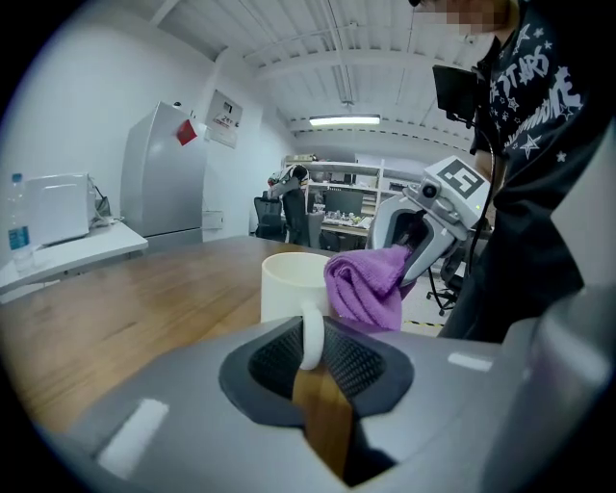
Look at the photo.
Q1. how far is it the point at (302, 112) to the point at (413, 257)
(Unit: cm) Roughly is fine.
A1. Estimated: 357 cm.

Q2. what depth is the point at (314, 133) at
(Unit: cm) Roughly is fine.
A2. Approximately 304 cm.

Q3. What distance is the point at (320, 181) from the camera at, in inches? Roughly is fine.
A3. The depth is 128 in.

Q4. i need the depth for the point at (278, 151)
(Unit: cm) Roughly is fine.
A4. 265 cm from the camera.

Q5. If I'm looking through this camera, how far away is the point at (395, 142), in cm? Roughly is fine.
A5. 257 cm, roughly.

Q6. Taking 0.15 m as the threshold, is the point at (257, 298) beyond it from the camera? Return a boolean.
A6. true

